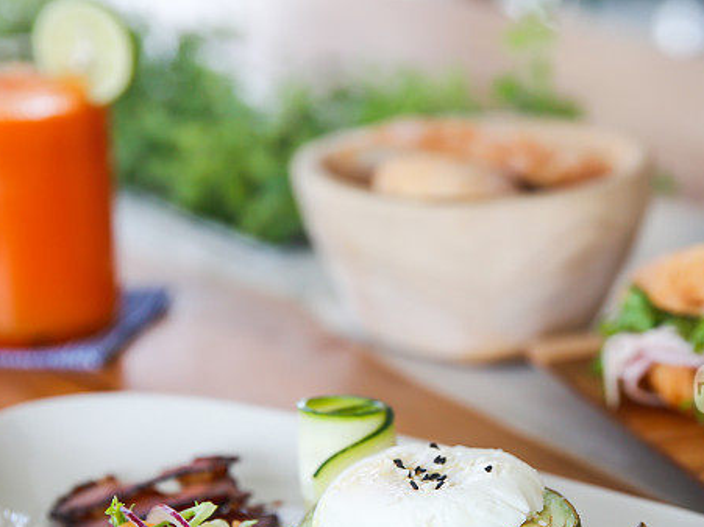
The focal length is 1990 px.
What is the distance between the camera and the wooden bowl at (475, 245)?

80.2 cm

